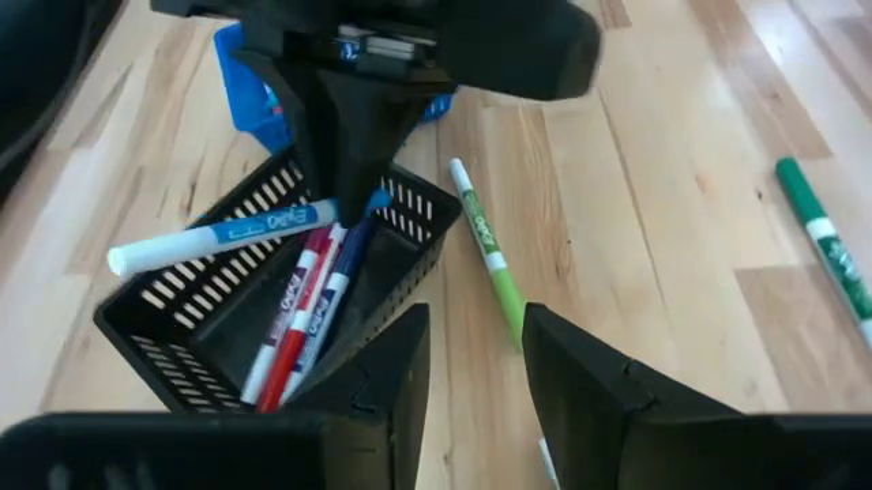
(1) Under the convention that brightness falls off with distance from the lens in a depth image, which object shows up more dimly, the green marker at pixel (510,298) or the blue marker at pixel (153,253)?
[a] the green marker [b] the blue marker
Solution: [a]
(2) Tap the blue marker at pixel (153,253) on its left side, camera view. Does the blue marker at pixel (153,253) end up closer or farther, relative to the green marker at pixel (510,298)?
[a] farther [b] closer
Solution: [b]
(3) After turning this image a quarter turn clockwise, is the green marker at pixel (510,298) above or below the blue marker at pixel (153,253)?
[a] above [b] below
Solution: [b]
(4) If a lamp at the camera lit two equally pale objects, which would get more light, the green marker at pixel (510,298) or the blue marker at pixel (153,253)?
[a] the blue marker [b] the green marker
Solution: [a]
